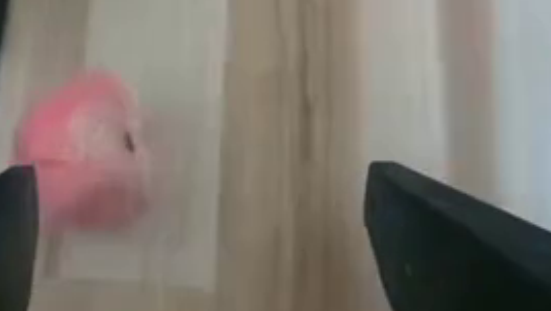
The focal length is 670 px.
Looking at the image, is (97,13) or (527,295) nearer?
(527,295)

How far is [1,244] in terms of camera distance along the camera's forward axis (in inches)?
3.17

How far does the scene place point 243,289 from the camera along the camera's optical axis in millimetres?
137

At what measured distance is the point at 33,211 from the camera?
0.320 ft

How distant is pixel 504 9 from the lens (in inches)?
5.57

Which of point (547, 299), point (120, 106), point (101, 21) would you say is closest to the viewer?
point (547, 299)

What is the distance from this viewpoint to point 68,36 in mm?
149

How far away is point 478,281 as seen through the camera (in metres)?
0.085

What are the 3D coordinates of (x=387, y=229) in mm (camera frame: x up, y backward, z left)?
(-11, -105, -16)

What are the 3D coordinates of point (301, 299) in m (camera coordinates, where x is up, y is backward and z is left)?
(-0.027, -0.136, -0.004)

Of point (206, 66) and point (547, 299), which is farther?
point (206, 66)

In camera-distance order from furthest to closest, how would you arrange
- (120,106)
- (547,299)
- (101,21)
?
(101,21) > (120,106) > (547,299)

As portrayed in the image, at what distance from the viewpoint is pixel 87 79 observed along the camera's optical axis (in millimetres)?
147

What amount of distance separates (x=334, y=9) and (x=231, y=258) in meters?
0.056

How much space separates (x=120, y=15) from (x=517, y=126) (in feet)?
0.279

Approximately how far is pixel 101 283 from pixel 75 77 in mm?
46

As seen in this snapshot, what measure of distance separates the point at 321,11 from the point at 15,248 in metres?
0.085

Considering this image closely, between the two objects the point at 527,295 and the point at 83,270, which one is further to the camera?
the point at 83,270

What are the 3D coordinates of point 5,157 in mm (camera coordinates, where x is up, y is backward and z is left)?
(-1, -145, 61)

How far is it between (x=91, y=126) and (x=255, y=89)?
3.7 centimetres

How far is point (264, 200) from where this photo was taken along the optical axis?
0.456 ft

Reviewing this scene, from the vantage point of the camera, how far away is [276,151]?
141mm
